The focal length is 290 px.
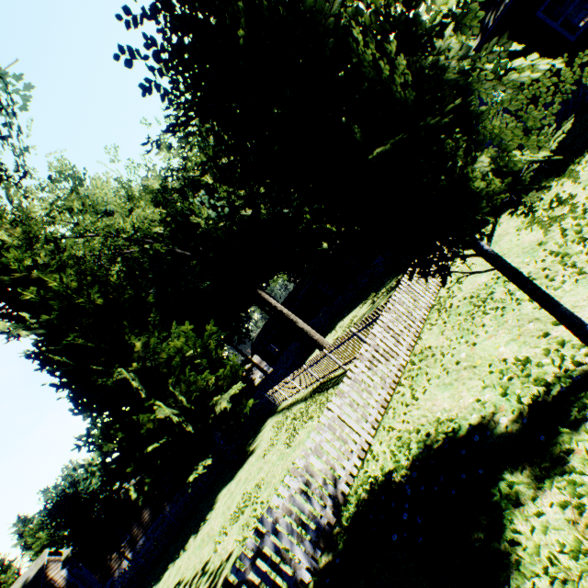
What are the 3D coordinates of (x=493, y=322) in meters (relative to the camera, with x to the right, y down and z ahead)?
(4.06, 0.59, 5.98)

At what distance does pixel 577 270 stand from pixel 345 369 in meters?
9.15

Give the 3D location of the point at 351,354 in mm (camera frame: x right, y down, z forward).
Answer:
(2370, 2483, 12133)

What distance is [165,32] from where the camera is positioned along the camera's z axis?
3.33m

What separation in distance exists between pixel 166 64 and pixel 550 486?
5245mm

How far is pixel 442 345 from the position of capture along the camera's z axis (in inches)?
277

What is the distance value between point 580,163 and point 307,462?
398 inches

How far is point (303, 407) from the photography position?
14438 mm

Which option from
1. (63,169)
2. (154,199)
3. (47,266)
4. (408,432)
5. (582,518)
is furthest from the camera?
(154,199)

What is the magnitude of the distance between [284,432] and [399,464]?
982 centimetres

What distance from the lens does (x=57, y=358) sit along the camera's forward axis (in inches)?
636

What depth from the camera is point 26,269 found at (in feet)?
59.5

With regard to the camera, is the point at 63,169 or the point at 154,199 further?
the point at 154,199

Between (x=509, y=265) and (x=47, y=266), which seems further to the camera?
(x=47, y=266)

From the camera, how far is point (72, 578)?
25453mm

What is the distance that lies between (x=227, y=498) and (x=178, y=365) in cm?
747

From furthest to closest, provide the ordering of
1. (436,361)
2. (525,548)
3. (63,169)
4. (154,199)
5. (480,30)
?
(154,199), (63,169), (480,30), (436,361), (525,548)

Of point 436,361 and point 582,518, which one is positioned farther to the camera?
point 436,361

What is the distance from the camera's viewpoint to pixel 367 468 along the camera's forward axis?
6.09 metres

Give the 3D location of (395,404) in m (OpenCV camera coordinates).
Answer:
(2.43, 2.64, 7.02)

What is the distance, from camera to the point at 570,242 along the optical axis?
18.7 ft

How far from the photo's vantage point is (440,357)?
22.3ft

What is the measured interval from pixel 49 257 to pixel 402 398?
2139cm
